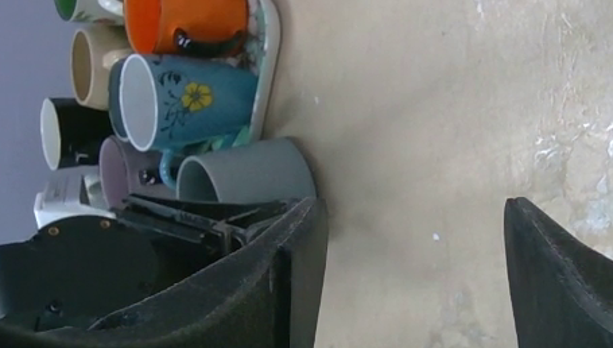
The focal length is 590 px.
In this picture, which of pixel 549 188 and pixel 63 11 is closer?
pixel 549 188

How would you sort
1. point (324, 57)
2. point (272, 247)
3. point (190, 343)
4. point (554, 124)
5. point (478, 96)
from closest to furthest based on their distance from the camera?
point (190, 343) < point (272, 247) < point (554, 124) < point (478, 96) < point (324, 57)

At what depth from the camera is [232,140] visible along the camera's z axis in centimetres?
57.7

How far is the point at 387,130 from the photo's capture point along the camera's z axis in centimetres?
43.2

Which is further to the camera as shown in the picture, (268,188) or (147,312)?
(268,188)

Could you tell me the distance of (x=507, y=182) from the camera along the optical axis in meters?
0.346

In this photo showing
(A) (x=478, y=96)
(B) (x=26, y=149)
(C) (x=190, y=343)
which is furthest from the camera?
(B) (x=26, y=149)

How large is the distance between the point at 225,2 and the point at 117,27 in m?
0.188

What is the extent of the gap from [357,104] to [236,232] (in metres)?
0.145

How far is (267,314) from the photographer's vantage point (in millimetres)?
96

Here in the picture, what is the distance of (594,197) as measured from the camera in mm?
297

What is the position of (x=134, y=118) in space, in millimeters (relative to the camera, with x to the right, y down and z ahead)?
(-148, -50, 553)

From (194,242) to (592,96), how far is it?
0.799ft

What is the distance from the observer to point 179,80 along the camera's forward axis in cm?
50.9

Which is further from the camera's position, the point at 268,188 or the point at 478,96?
the point at 268,188

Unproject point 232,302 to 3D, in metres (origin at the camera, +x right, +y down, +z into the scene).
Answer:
(-0.010, 0.018, 0.086)

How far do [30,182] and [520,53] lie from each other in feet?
2.398

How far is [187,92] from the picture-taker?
1.675ft

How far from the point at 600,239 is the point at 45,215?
349 mm

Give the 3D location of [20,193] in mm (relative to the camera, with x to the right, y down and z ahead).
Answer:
(-369, 24, 859)

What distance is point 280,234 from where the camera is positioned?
12.0 centimetres

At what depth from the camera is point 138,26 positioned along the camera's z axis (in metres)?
0.579

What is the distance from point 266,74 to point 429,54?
191 mm
